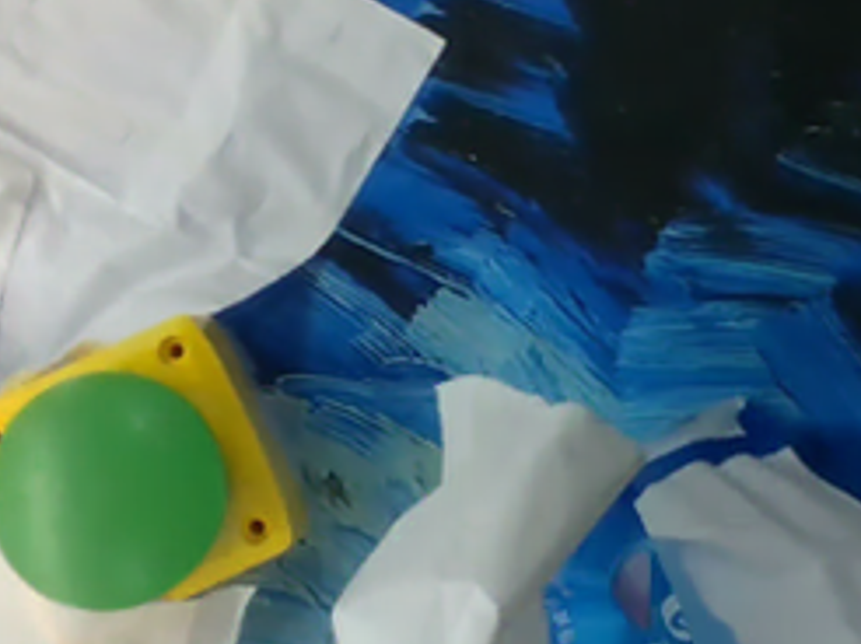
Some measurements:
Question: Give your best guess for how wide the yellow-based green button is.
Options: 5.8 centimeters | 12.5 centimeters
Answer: 5.8 centimeters

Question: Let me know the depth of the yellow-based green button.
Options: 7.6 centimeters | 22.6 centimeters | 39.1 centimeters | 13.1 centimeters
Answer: 39.1 centimeters

